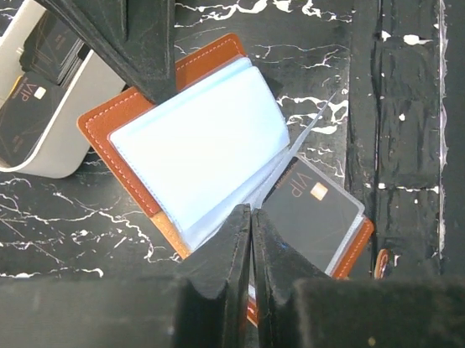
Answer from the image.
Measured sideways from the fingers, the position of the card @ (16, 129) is 0.233 meters to the left.
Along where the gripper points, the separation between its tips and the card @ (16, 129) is 0.177 meters.
